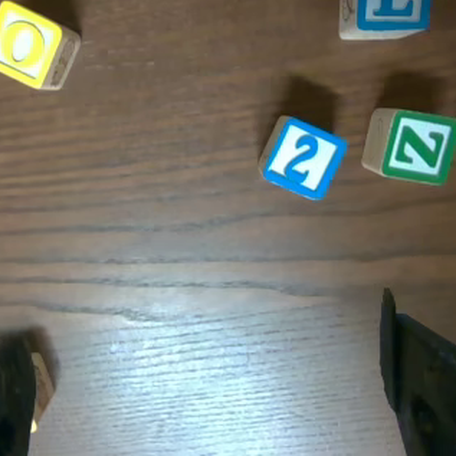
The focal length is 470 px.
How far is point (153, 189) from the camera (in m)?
0.245
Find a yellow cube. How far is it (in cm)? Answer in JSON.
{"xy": [32, 46], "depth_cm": 20.4}
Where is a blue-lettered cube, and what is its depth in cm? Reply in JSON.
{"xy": [304, 151], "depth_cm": 20.8}
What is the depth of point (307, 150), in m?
0.208
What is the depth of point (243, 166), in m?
0.241
